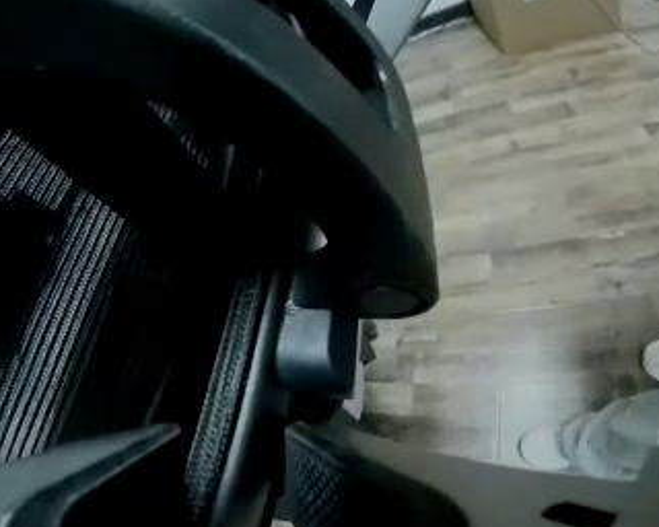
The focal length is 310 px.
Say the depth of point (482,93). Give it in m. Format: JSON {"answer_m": 1.426}
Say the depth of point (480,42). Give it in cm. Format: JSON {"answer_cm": 161.0}
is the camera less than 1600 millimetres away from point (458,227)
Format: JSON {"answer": true}
